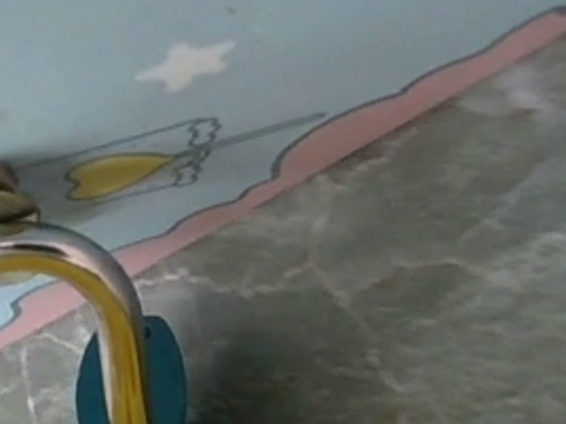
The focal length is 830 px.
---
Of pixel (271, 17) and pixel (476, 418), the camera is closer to pixel (271, 17).
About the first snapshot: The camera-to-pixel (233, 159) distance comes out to 3 inches.
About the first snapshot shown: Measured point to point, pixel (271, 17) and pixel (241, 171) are 1 inch apart.
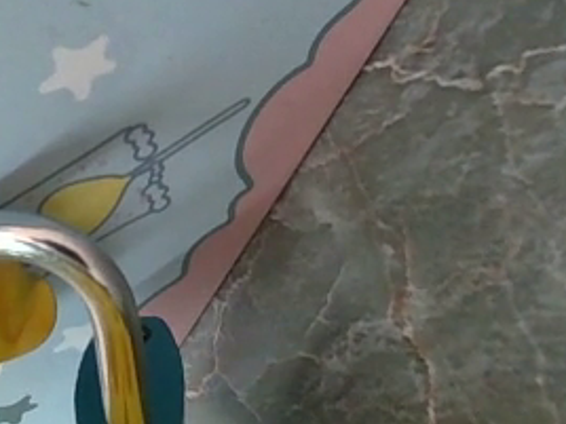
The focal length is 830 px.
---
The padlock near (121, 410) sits 3 inches from the camera.
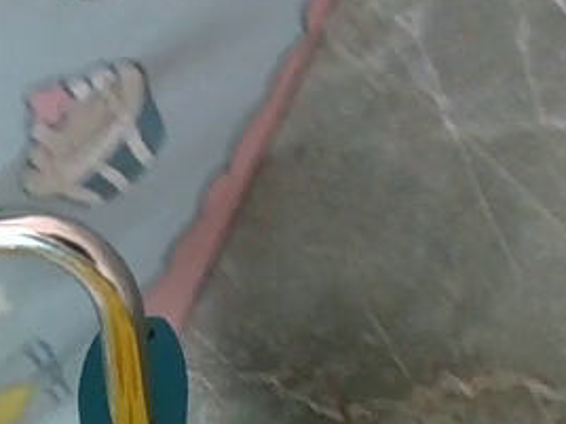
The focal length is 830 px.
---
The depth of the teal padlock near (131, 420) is 3 inches.
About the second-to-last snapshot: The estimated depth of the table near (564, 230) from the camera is 3 inches.
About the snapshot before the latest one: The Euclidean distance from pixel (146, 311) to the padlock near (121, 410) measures 1 inch.
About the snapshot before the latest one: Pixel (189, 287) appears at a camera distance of 4 inches.
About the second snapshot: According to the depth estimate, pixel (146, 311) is 4 inches from the camera.
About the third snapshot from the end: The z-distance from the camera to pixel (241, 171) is 3 inches.
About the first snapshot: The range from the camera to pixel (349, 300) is 4 inches.
